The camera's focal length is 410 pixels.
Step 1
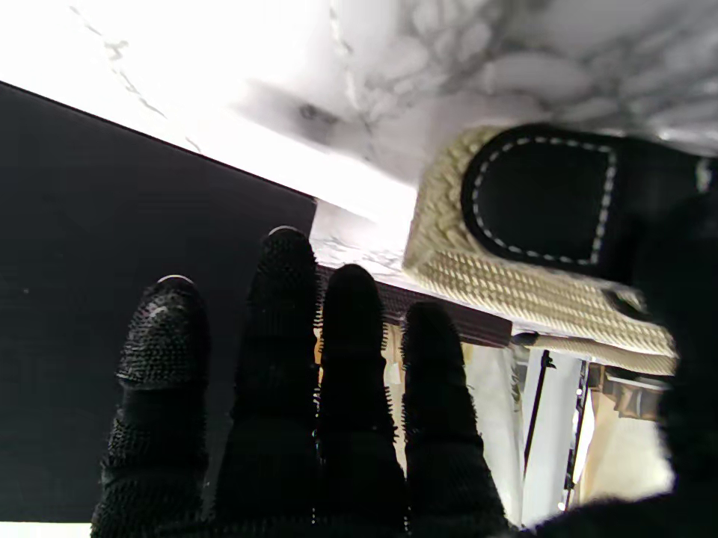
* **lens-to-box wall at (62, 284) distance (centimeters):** 13.6
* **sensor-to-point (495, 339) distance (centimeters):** 50.6
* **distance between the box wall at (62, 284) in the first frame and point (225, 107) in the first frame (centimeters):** 8.3
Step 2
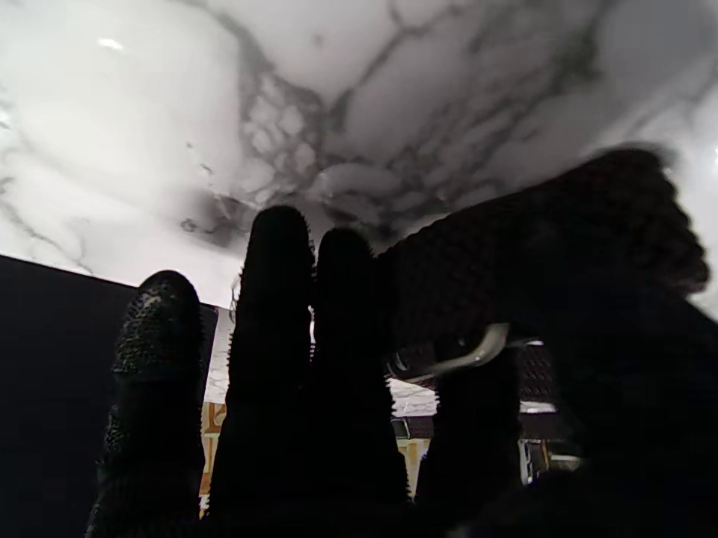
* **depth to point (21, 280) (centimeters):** 14.8
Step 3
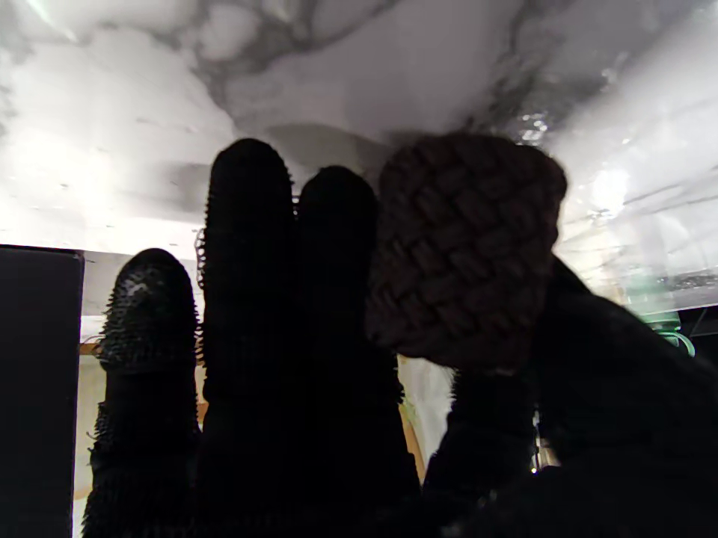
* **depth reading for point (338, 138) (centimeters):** 9.2
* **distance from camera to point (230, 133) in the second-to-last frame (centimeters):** 9.2
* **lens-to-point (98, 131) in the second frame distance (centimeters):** 9.2
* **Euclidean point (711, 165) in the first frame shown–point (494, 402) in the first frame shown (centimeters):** 134.9
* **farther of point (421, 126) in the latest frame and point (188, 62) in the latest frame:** point (421, 126) in the latest frame
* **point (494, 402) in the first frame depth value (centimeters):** 132.0
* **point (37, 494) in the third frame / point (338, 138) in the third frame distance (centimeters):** 14.1
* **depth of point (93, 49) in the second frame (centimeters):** 7.3
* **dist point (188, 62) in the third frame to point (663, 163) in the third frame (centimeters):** 13.1
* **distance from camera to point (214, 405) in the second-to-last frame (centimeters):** 68.7
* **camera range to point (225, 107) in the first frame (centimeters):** 12.2
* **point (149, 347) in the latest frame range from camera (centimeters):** 9.3
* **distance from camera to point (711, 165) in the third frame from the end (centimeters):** 9.8
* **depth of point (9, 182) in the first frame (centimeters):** 13.0
